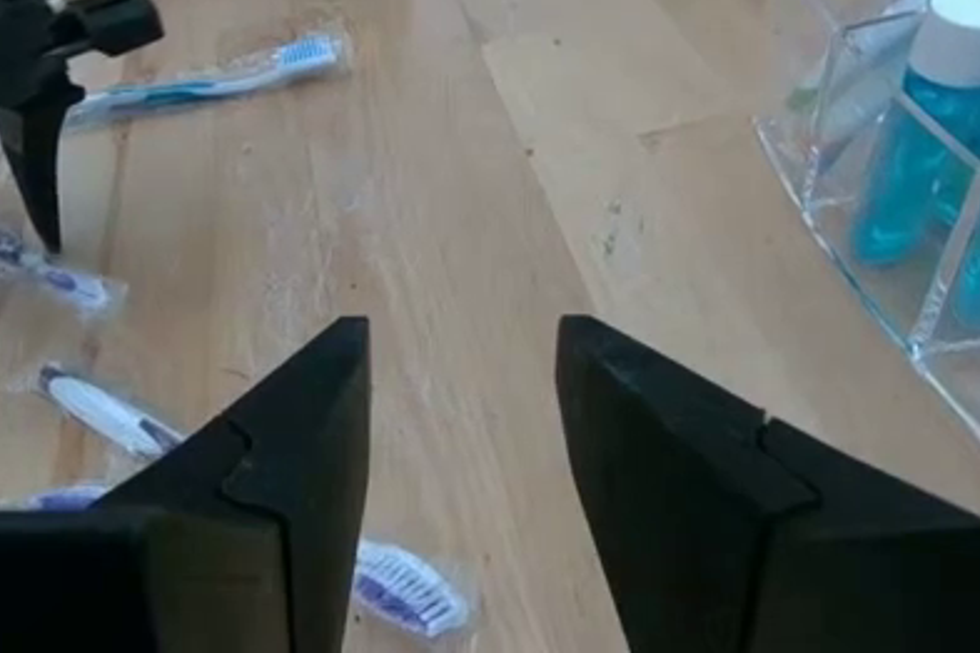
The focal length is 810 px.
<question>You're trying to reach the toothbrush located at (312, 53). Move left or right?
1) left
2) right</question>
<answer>1) left</answer>
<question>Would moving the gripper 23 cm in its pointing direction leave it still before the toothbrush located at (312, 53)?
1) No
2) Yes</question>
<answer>2) Yes</answer>
